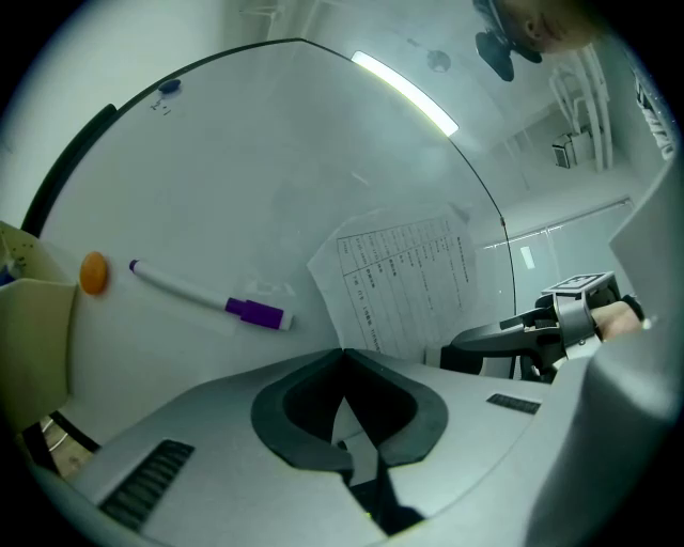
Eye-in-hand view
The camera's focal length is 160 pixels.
[request] What distance separates the purple-capped marker at (208,299) from point (255,296)? [mm] A rough figure will do. Number only.
[reply] 30
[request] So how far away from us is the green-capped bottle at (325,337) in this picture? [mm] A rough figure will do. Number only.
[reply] not in this picture
[request] Give the depth of point (266,248) relative to the camera. [mm] A rough figure will do. Number only.
[reply] 106
